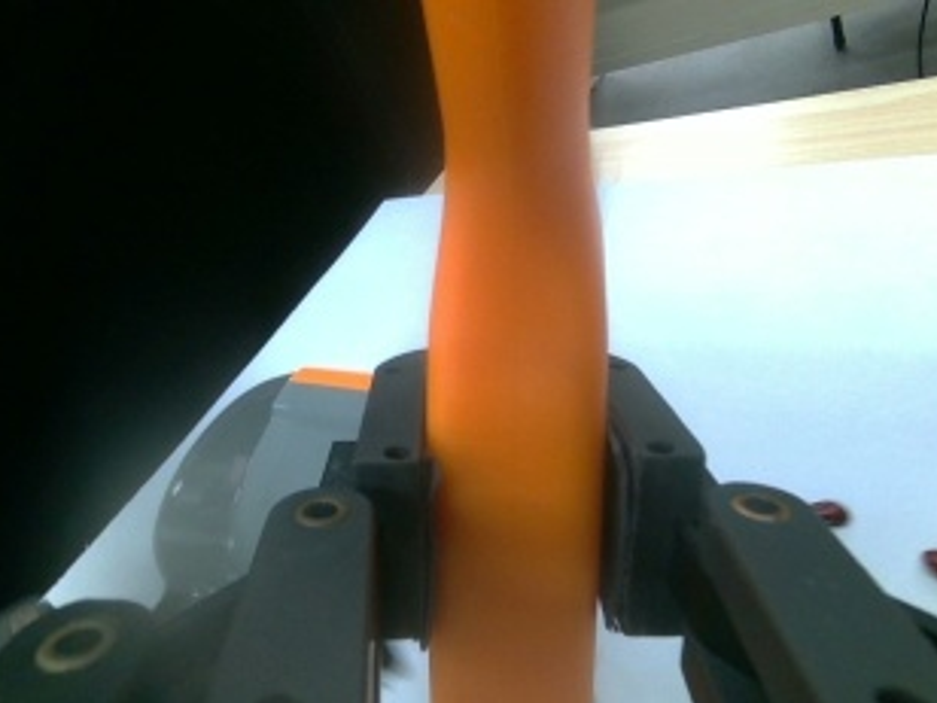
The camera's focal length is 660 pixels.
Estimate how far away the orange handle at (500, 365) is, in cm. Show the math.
Physical size ≈ 2.2 cm
Opposite edges: (430, 365), (603, 365)
Apparent size = 603 - 430 = 173 px
Depth = focal length · physical size / apparent size = 660 · 2.2 / 173 = 8.4 cm
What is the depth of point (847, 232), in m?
0.28
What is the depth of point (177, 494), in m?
0.34
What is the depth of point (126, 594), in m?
0.35
